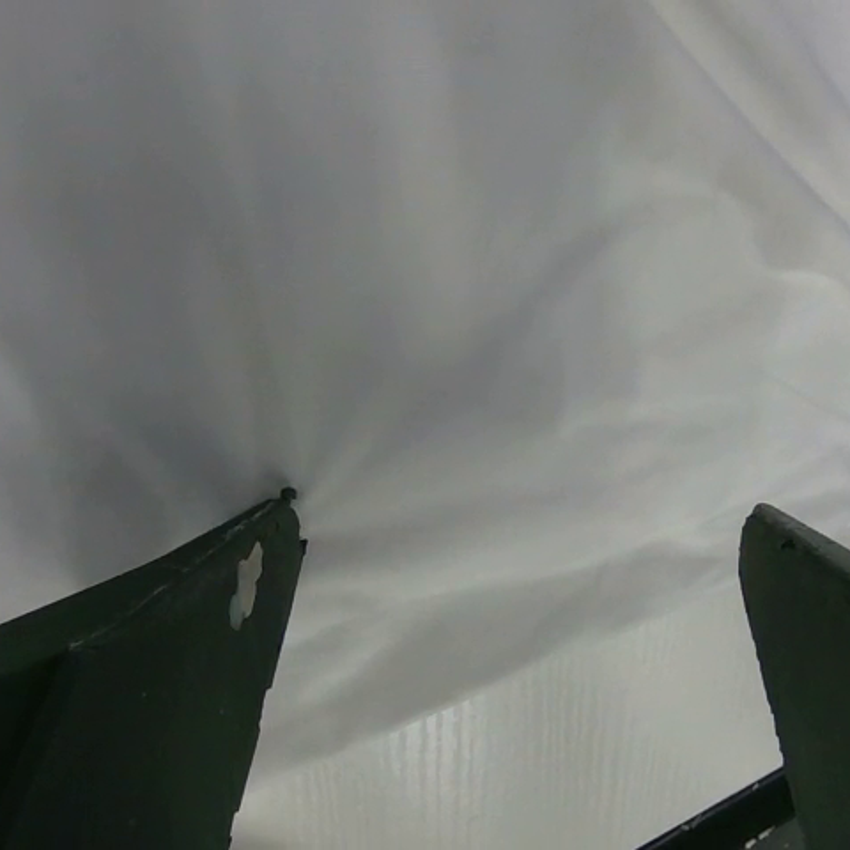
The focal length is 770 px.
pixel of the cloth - (455, 231)
